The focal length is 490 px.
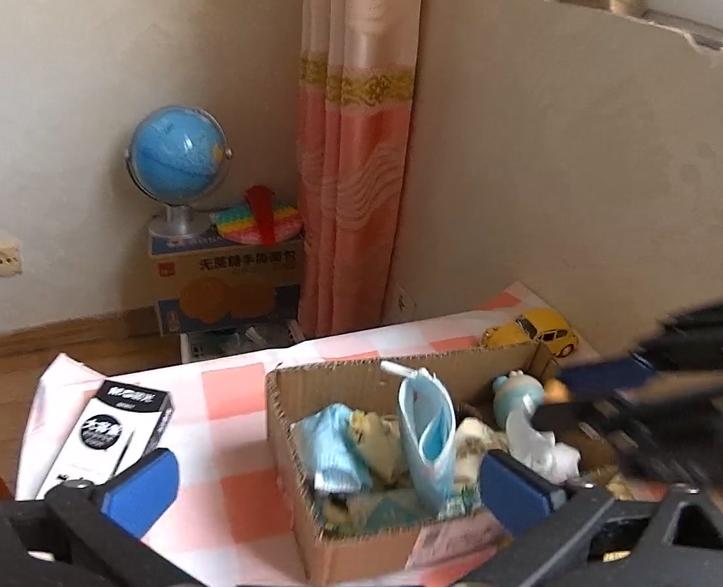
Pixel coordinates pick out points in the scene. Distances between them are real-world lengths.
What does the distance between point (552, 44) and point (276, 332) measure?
0.870 metres

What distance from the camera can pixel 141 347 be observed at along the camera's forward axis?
3.988ft

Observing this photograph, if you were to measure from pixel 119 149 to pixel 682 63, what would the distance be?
1.087 meters

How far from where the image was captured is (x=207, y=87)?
101.4cm

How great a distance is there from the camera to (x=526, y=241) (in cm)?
61.4

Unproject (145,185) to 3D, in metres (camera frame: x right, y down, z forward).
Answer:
(-0.437, -0.231, 0.916)

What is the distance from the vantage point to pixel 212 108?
1046 mm

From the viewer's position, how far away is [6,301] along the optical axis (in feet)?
3.438

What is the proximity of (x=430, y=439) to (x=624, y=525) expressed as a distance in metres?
0.206

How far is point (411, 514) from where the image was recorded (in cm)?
27.3

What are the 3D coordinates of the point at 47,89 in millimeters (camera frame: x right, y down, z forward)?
(-683, -475, 850)

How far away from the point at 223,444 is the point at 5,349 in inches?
45.46

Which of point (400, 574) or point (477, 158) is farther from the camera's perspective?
point (477, 158)

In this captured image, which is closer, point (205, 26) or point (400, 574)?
point (400, 574)

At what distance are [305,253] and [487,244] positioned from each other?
1.475ft

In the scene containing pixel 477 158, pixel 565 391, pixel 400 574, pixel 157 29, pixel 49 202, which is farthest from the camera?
pixel 49 202

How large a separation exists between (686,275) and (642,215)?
0.256ft

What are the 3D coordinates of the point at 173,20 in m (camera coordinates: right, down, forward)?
(-0.399, -0.615, 0.897)

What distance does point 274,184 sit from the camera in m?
1.209

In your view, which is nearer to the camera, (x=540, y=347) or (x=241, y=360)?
(x=540, y=347)

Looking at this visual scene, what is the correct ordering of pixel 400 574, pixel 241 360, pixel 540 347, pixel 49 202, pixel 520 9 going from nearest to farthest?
pixel 400 574 → pixel 540 347 → pixel 241 360 → pixel 520 9 → pixel 49 202

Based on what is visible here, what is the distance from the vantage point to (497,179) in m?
0.650

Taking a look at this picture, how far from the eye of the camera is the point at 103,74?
894 millimetres
